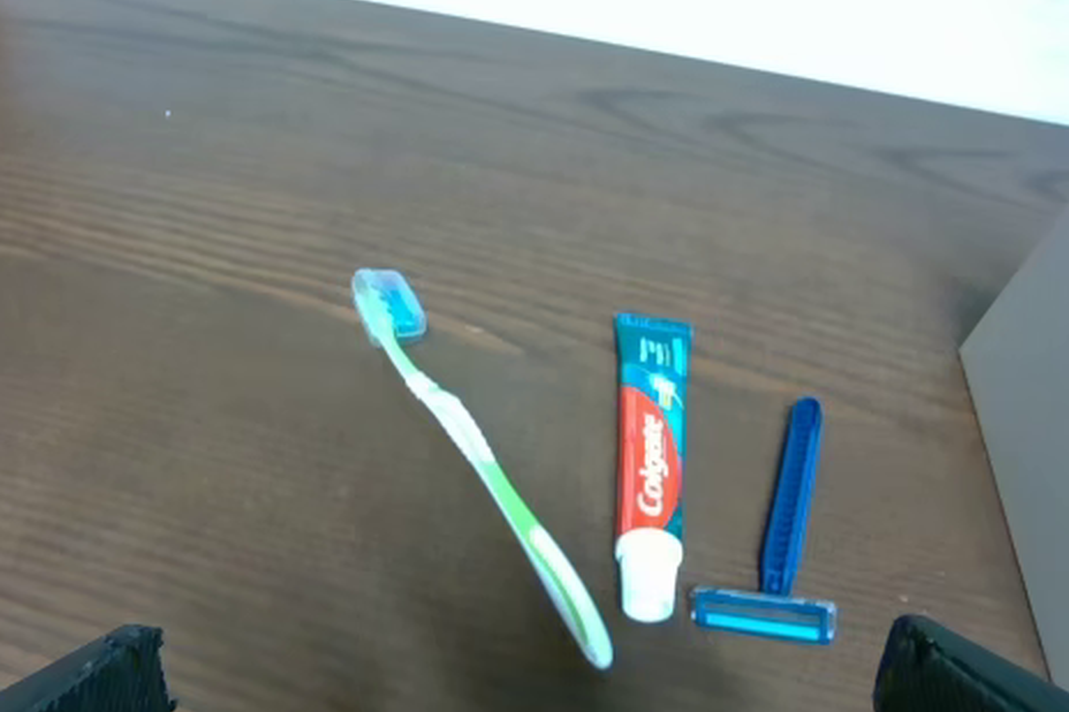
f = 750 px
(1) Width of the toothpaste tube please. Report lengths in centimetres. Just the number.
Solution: 2.1
